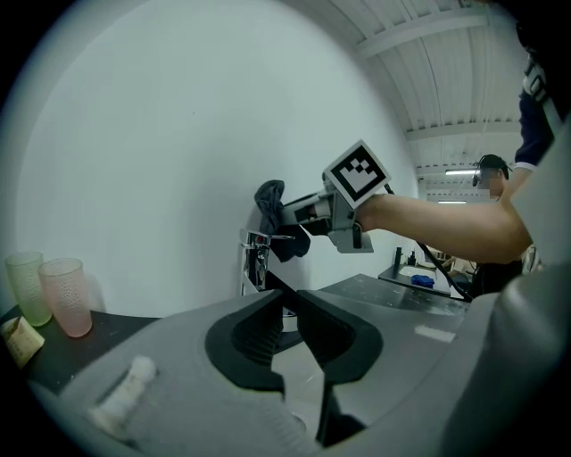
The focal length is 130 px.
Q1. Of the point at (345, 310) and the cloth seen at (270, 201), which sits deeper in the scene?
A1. the cloth seen at (270, 201)

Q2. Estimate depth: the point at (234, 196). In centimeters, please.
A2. It's 24.4 centimeters away.

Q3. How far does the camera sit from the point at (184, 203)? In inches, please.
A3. Its depth is about 7.5 inches.

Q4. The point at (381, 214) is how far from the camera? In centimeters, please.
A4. The depth is 17.8 centimeters.

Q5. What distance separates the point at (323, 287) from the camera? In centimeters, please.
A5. That's 40.6 centimeters.

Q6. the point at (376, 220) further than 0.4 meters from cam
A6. Nope.

